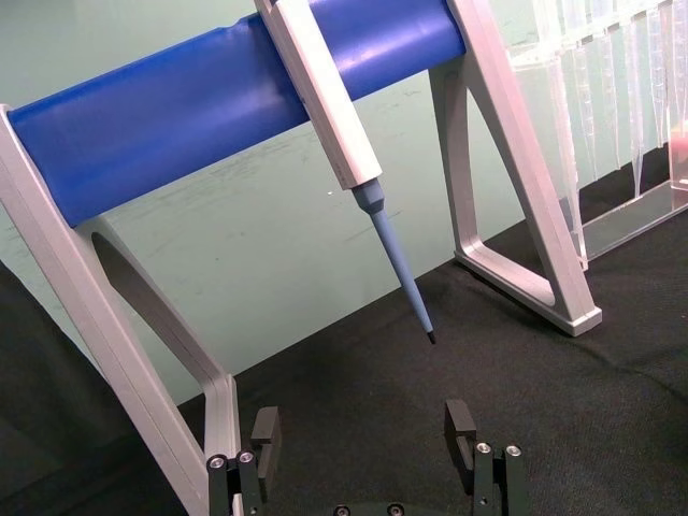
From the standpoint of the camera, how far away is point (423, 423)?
28.4 centimetres

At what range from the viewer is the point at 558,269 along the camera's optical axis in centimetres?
29.0

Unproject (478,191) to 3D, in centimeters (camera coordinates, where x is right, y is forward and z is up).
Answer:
(25.0, 79.7, 11.2)

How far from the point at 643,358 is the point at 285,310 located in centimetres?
53.8

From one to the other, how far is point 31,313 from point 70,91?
39.8 centimetres

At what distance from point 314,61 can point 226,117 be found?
0.061m

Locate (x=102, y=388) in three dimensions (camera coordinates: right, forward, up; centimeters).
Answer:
(-31.6, 54.6, -17.8)

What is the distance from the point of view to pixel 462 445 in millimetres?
150

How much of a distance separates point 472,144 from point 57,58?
0.636 meters

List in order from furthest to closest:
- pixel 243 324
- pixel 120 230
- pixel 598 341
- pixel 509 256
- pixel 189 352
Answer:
pixel 243 324 > pixel 120 230 > pixel 509 256 > pixel 189 352 > pixel 598 341

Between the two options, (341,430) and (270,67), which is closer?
(270,67)

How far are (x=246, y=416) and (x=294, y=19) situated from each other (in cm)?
29.9

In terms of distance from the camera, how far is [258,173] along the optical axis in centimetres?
64.2

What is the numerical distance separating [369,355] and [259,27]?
26.1cm

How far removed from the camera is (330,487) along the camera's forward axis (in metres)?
0.266

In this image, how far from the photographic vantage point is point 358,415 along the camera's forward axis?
31.2 cm

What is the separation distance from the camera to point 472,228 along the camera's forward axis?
415mm

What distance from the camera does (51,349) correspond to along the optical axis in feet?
1.715

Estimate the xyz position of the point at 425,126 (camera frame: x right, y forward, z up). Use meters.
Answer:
(0.134, 0.716, 0.212)

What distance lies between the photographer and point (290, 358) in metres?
0.408

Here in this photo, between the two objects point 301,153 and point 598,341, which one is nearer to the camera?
point 598,341

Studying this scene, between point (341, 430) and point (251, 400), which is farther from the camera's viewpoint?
point (251, 400)

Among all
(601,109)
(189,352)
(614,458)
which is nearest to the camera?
(614,458)
